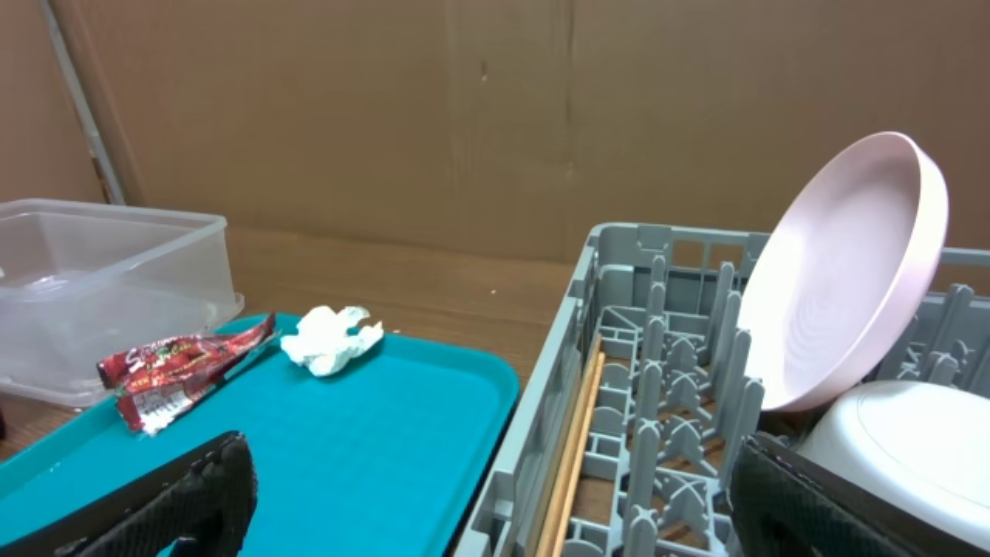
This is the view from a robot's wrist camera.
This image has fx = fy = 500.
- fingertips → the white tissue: 0.354 meters
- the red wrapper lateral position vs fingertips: left 0.252 meters
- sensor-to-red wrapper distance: 0.381 meters
